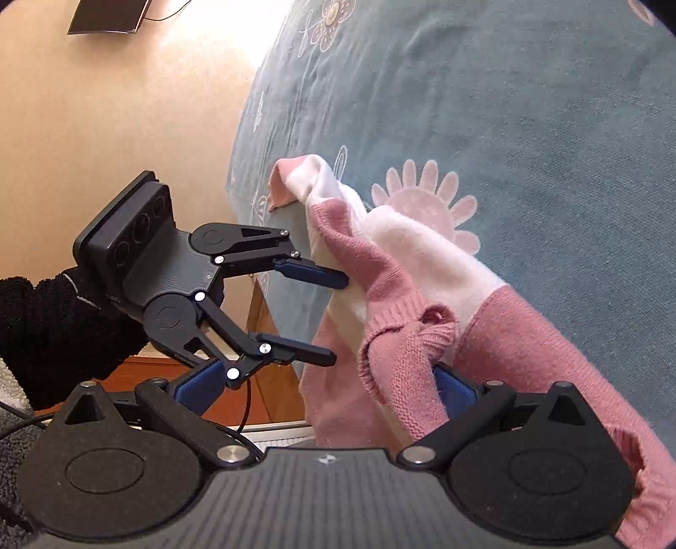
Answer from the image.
Operator: Tell me the distance from the viewpoint to the point at (133,64).
A) 44 inches
B) 63 inches
Robot: A) 44 inches
Operator: Tell me the distance from the viewpoint to the point at (202,310).
A) 3 inches
B) 5 inches
C) 9 inches
D) 2 inches
Robot: C) 9 inches
Operator: Tell me the distance from the viewpoint to the point at (531,115).
A) 1 inch
B) 3 inches
C) 5 inches
Robot: C) 5 inches
Operator: Tell me the distance from the viewpoint to the point at (71,171).
A) 50 inches
B) 30 inches
Robot: A) 50 inches
Operator: Tell me the distance from the viewpoint to the point at (230,104).
A) 92 inches
B) 58 inches
C) 37 inches
D) 23 inches
Robot: B) 58 inches
Operator: Tell me the distance from the viewpoint to the point at (329,88).
A) 15 inches
B) 7 inches
Robot: A) 15 inches
